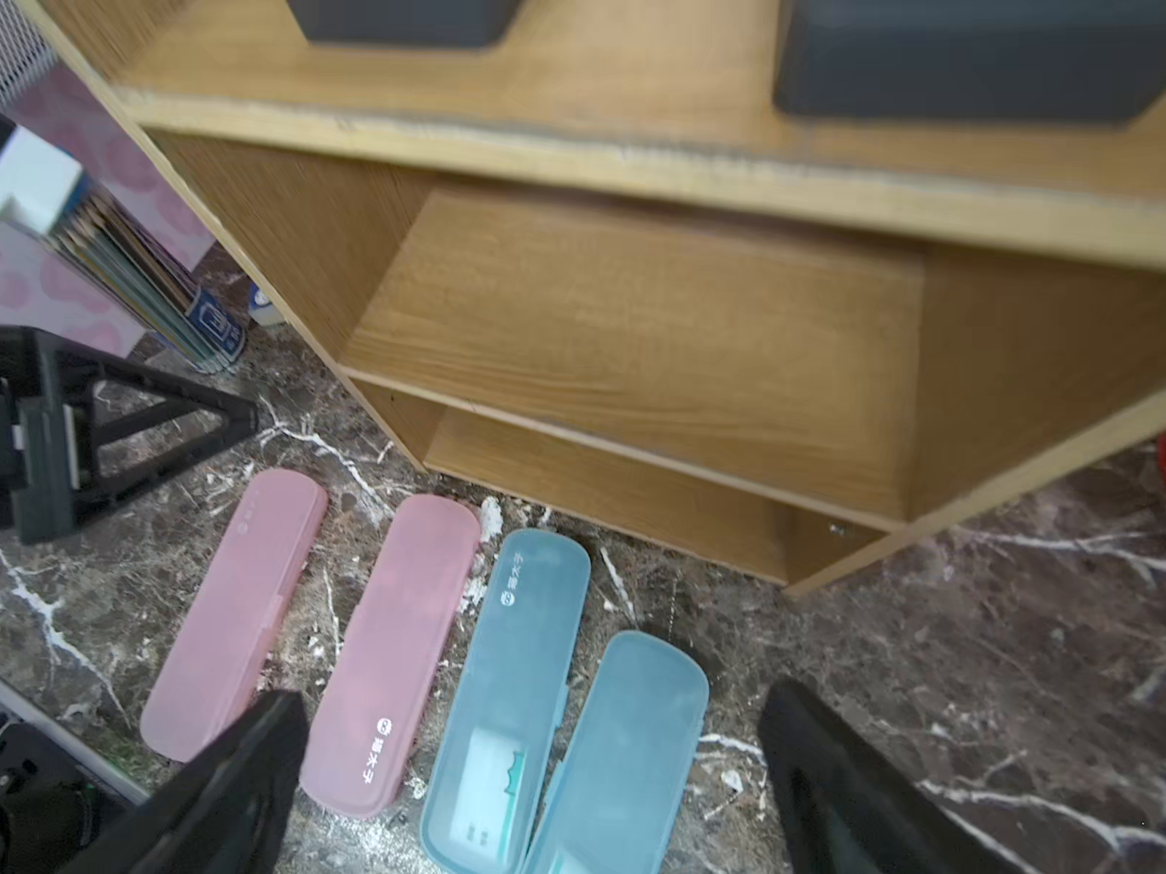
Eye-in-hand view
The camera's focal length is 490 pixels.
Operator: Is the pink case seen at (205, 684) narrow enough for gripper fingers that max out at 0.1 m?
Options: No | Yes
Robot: Yes
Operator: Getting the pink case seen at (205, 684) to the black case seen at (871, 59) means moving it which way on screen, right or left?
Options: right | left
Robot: right
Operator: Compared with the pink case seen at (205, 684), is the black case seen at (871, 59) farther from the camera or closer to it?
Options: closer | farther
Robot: closer
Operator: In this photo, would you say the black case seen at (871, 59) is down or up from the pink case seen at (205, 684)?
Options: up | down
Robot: up
